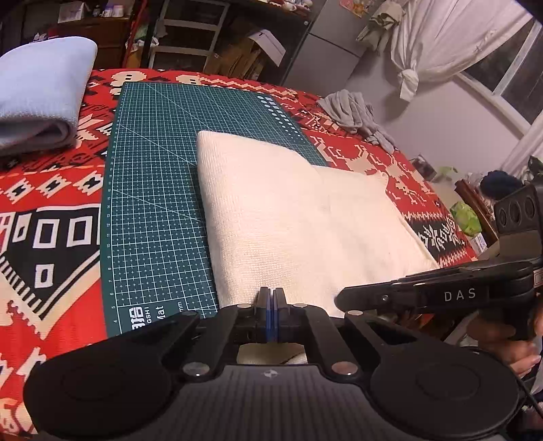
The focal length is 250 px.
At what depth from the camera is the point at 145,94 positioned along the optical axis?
31.5 centimetres

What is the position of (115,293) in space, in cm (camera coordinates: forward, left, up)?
(14.8, 10.8, -3.9)

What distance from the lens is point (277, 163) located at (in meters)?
0.236

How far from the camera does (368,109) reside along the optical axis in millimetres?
527

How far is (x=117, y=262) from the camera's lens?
161mm

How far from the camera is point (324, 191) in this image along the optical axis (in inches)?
10.35

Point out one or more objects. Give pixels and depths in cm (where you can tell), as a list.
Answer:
- green mat [152, 189]: 21.4 cm
- red patterned cover [51, 189]
- cream sweater [299, 221]: 21.3 cm

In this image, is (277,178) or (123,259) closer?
(123,259)

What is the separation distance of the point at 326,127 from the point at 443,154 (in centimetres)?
119.4

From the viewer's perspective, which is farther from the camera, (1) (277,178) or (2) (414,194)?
(2) (414,194)

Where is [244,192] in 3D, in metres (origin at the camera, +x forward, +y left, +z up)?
(0.197, 0.021, 0.035)

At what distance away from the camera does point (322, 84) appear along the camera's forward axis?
159.9cm

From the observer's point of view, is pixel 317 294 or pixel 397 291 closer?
pixel 397 291

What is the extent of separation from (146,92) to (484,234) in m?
1.126

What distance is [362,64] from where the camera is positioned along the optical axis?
151.0 centimetres

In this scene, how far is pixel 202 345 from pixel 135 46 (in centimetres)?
168.5

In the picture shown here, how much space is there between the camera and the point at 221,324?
0.089 meters

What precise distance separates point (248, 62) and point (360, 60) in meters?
0.871
